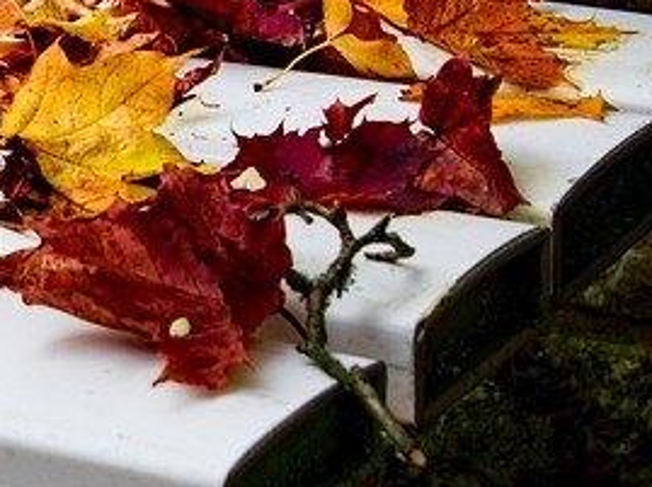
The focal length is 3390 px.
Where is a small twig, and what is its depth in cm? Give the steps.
Position in the image: (321, 308)
Edges: (326, 207), (415, 468)
Span in pixels = √((415 - 326)² + (468 - 207)²) = 276 px
Actual span ≈ 8.9 cm
Depth = focal length · actual span / span in pixels = 3390 · 8.9 / 276 = 109.3 cm
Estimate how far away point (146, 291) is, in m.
1.094
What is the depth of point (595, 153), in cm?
125.7
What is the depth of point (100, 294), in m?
1.091
